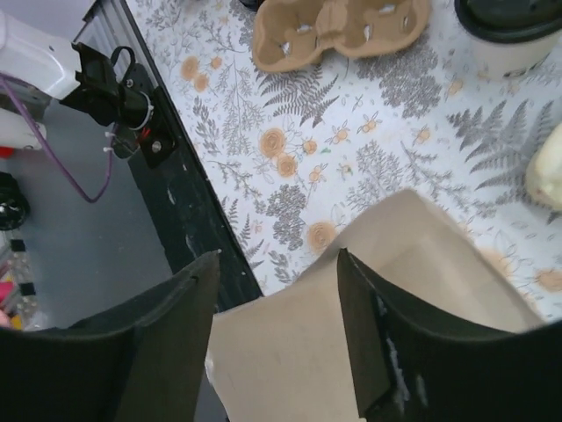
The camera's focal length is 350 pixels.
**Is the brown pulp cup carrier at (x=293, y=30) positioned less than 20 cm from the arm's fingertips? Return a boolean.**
False

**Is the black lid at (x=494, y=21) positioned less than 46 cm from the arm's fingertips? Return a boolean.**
True

